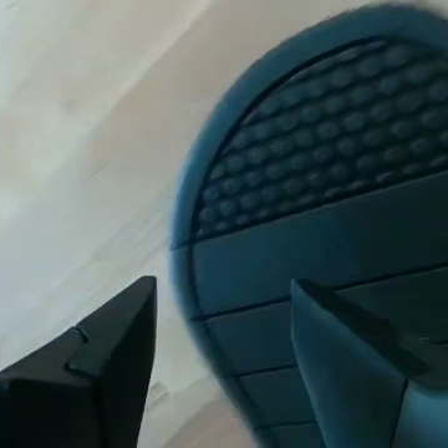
In the pointing direction, the distance still to close between the jaws and the black slide at [360, 187] is 3.1 centimetres.
The side-to-side move that centers the gripper on the black slide at [360, 187] is 4.4 centimetres right.
To line the gripper up with the black slide at [360, 187] in its own frame, it must move 2.3 centimetres up.
